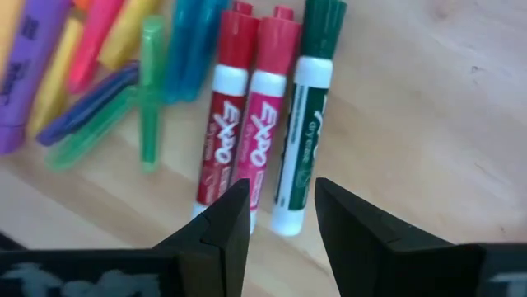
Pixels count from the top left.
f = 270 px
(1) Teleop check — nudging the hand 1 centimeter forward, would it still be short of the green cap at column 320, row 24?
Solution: yes
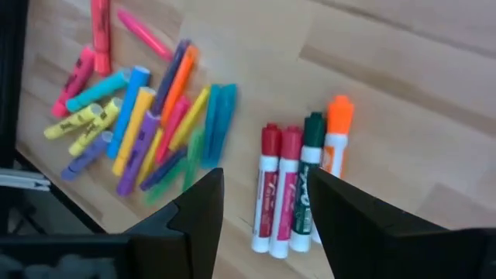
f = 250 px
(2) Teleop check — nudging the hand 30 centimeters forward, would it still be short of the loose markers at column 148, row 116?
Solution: no
